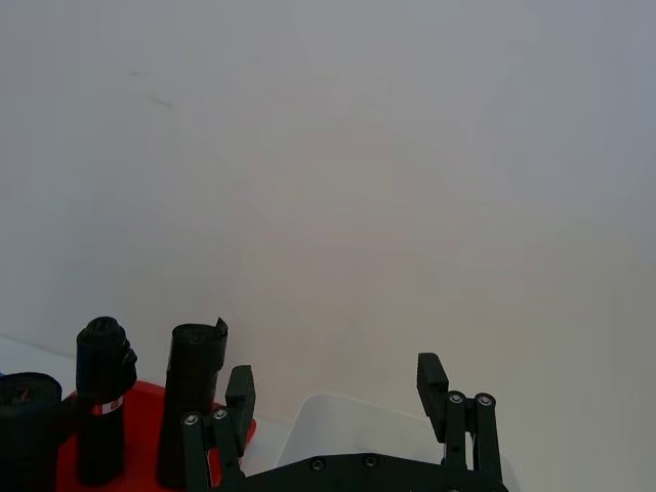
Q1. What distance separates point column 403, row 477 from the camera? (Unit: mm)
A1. I'd say 109mm.

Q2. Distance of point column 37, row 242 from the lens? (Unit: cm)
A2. Roughly 50.2cm from the viewpoint.

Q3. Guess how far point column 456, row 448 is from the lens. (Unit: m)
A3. The camera is 0.127m from point column 456, row 448.

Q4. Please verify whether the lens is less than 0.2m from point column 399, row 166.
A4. no

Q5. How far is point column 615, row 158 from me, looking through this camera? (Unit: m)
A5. Point column 615, row 158 sits about 0.363m away.

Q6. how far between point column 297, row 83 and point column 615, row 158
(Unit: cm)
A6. Straight line: 30.5cm.

